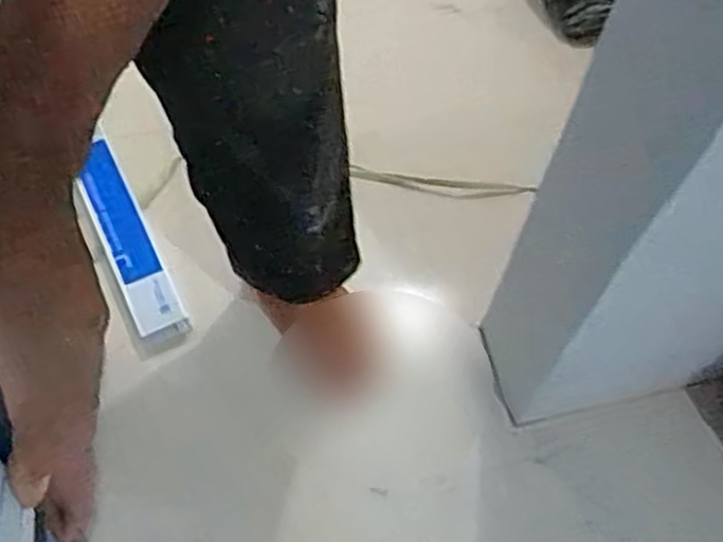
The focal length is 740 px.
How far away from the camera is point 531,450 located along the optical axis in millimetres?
884

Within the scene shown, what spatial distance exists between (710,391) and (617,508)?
0.181 m

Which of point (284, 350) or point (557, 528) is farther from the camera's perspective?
point (284, 350)

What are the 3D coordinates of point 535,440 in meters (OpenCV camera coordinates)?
(0.211, 0.207, 0.886)

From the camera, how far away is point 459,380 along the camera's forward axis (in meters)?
0.960

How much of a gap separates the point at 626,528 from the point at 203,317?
22.51 inches

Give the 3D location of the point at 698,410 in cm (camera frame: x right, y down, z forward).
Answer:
(41.3, 17.1, 88.0)

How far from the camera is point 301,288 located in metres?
0.815

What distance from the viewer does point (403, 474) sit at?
88.7 cm

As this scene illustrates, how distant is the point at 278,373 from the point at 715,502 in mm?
546

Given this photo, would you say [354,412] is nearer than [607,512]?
No

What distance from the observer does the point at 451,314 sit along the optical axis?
103.1 centimetres

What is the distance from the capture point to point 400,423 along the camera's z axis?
920 millimetres

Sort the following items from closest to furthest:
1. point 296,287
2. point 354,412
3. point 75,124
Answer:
point 75,124
point 296,287
point 354,412

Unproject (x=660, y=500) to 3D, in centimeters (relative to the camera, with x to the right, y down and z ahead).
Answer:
(35.1, 27.0, 84.9)

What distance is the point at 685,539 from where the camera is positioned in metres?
0.827

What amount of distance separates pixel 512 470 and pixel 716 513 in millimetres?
239

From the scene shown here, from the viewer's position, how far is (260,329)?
953mm

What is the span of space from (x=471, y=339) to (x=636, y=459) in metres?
0.262

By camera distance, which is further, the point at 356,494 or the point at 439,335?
the point at 439,335

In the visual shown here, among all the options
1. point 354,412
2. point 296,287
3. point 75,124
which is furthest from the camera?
point 354,412

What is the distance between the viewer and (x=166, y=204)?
977 millimetres

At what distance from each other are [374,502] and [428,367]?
0.186 metres
